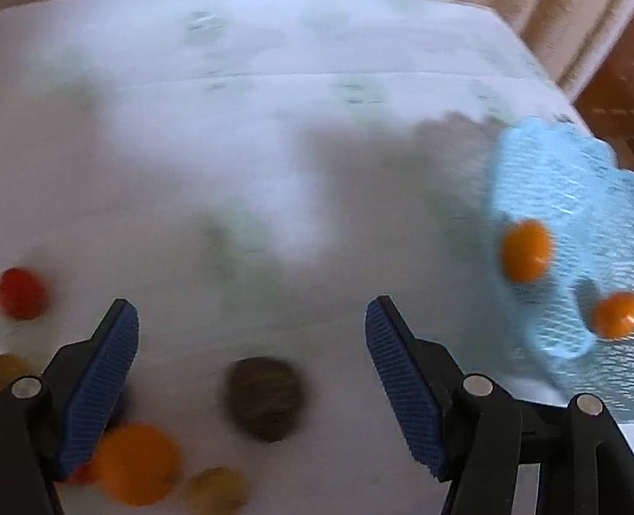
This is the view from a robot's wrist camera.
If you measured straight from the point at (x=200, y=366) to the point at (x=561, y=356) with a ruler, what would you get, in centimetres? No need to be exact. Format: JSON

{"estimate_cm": 23}

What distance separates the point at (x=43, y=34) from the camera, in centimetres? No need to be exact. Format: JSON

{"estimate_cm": 25}

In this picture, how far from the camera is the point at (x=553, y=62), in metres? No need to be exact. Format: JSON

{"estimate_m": 0.77}

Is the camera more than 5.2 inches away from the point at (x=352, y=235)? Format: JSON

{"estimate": true}

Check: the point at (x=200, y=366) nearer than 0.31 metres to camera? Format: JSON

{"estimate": true}

